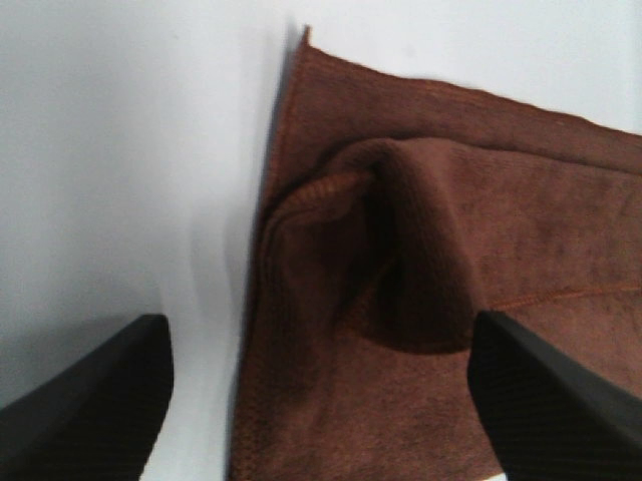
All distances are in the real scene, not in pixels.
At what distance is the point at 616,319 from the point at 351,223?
0.17 meters

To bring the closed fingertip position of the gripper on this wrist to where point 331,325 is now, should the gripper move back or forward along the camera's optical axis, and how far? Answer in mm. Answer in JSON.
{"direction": "forward", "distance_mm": 32}

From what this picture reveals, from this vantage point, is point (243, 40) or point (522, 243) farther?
point (522, 243)

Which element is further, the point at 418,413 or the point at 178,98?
the point at 418,413

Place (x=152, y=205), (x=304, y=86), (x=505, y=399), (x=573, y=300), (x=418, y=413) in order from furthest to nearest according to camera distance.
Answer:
(x=573, y=300) > (x=418, y=413) > (x=304, y=86) > (x=152, y=205) > (x=505, y=399)

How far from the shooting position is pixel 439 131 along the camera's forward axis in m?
0.18

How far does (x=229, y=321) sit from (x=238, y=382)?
0.058ft

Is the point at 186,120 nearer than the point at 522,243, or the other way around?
the point at 186,120

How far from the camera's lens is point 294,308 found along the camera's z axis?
0.14 meters

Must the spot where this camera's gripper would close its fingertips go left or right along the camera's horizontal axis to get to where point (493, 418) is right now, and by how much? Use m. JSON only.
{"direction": "right", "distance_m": 0.038}

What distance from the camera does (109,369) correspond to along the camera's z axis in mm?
90

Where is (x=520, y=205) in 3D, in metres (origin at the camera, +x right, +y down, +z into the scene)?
(0.080, -0.005, 0.198)

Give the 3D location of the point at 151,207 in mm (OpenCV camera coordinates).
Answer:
(-42, -3, 125)

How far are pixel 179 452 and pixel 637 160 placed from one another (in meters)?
0.24

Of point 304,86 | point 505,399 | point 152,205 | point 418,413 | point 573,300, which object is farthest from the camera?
point 573,300

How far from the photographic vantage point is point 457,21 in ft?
0.59

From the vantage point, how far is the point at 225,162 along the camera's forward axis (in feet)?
0.44

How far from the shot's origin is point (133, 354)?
98 millimetres

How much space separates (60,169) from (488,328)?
10.3cm

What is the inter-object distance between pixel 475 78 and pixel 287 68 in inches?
3.13

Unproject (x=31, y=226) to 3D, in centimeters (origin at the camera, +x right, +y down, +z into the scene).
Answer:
(-6.4, 0.2, 11.2)

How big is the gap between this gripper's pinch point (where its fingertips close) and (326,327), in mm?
31

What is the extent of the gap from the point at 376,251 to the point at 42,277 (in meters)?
0.09

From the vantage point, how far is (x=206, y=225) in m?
0.13

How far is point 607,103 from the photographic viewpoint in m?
0.23

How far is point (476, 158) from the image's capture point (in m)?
0.18

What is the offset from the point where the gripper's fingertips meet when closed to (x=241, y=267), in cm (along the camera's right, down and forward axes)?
(-2.2, -1.8, 1.7)
